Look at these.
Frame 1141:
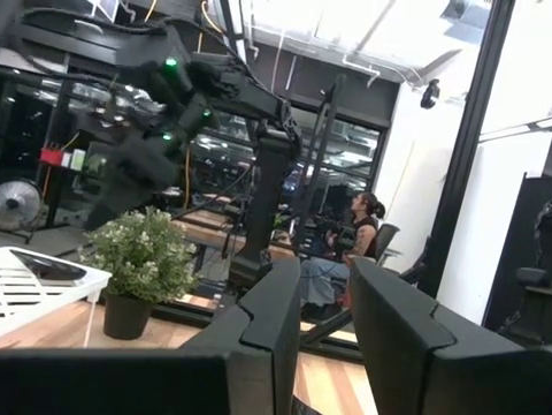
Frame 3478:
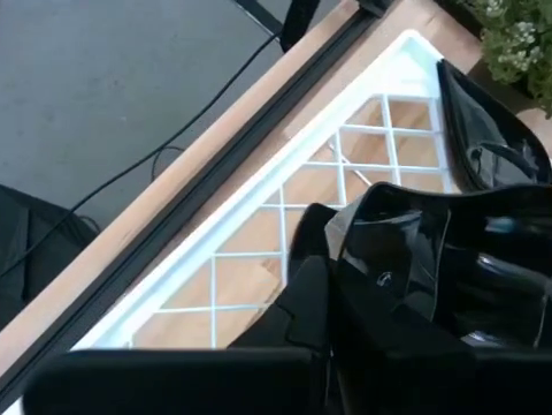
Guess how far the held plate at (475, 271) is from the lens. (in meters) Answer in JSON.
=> {"answer_m": 0.12}
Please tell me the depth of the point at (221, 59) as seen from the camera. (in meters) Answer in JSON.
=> {"answer_m": 1.36}
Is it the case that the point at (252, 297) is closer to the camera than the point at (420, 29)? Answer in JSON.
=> {"answer": true}
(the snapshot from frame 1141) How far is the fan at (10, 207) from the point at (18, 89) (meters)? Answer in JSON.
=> {"answer_m": 1.39}
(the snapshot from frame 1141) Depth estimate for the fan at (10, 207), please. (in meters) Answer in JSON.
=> {"answer_m": 3.48}
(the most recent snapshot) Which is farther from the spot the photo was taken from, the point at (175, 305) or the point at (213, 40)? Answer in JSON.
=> {"answer": "point at (213, 40)"}
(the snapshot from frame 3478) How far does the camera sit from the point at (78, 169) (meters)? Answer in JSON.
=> {"answer_m": 1.16}
